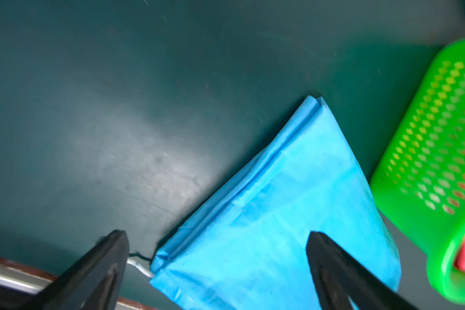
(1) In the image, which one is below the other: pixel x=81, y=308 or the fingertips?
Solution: Pixel x=81, y=308 appears below the fingertips in the image.
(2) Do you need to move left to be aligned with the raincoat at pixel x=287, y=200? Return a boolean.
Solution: False
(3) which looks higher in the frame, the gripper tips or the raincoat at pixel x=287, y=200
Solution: The raincoat at pixel x=287, y=200 is higher in the frame.
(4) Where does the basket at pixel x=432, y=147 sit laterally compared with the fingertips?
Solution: 21.5 centimetres right, more or less.
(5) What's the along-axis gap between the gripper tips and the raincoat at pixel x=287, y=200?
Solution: Roughly 8.8 centimetres.
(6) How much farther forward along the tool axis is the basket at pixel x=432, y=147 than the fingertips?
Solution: Estimated 10.3 centimetres.
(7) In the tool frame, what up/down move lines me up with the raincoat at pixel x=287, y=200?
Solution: Go 5.7 centimetres down.
